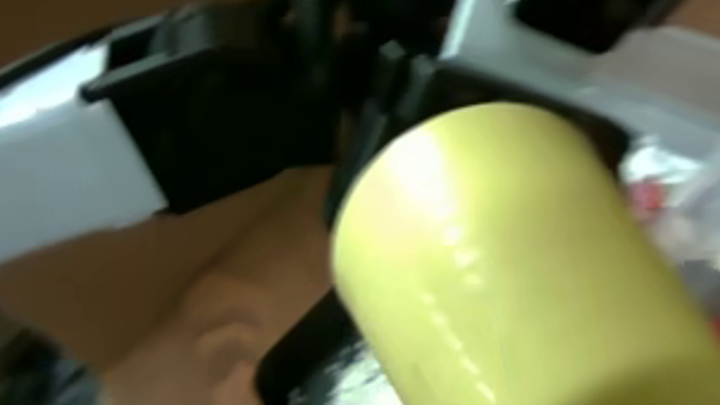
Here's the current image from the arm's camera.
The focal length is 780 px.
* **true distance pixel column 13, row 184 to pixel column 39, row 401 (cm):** 216.5
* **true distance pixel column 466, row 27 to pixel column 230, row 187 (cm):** 11.5
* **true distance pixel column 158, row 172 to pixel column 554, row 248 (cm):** 18.7
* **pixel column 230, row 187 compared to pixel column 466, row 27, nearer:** pixel column 466, row 27
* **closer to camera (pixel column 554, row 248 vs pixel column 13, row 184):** pixel column 554, row 248
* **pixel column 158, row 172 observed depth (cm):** 29.5
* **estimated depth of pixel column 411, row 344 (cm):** 14.9
